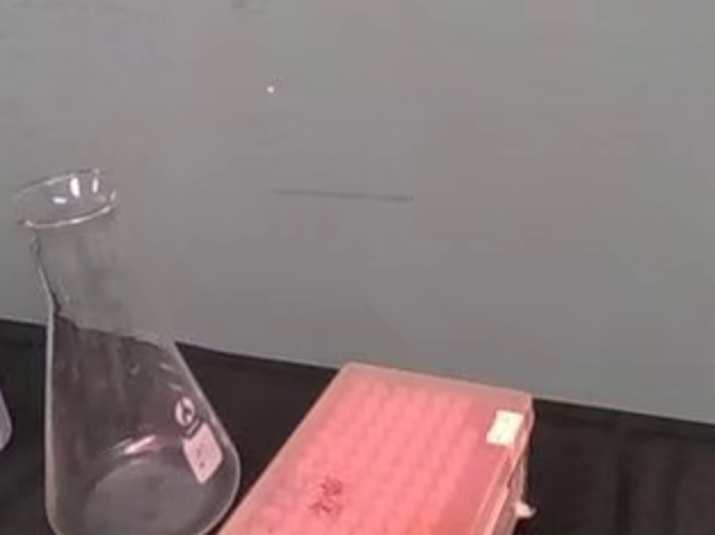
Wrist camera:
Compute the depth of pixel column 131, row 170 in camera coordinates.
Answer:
31.7 inches.
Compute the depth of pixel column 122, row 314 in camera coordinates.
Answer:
13.6 inches.
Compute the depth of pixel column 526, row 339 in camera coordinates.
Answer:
29.1 inches.
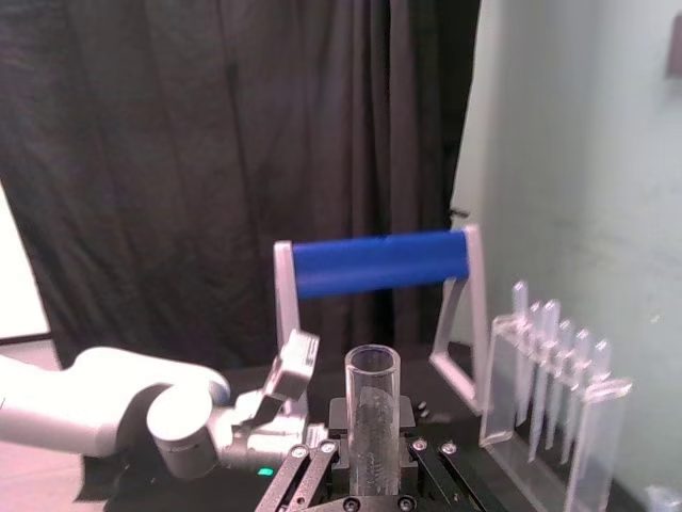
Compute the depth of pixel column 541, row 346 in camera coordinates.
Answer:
18.6 inches.
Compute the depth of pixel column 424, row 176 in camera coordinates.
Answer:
34.9 inches.
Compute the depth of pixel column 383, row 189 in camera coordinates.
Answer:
39.0 inches.
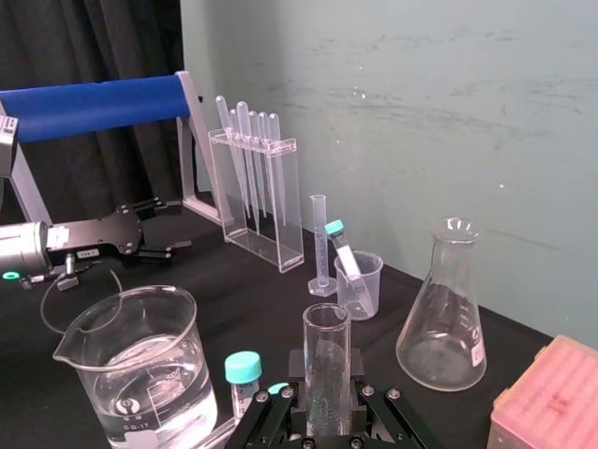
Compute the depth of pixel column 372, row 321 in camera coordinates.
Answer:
17.2 inches.
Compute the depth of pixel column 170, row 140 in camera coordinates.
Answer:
36.6 inches.
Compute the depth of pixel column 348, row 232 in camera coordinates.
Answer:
38.9 inches.
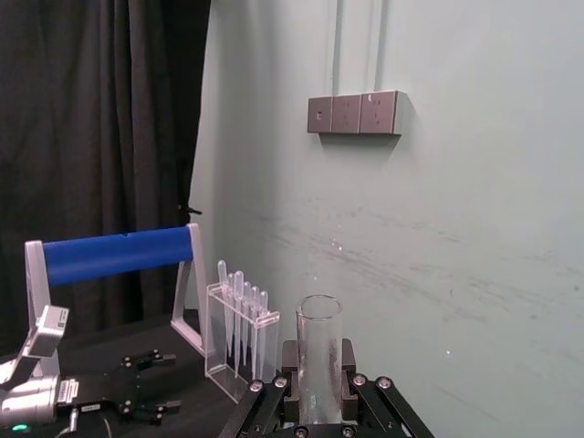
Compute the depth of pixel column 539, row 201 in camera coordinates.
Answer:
23.0 inches.
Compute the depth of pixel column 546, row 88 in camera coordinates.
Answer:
22.1 inches.
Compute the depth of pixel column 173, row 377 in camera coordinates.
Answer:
27.2 inches.
